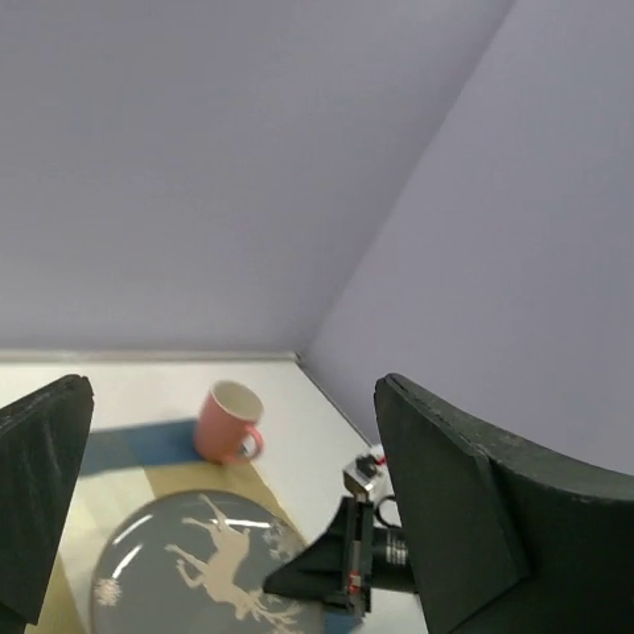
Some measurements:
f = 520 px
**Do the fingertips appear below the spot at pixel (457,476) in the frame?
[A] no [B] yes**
[A]

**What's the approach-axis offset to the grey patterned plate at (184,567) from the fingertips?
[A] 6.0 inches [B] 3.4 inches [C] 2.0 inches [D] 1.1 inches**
[C]

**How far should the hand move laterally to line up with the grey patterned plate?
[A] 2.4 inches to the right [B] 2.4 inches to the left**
[B]

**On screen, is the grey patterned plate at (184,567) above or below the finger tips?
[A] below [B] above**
[A]

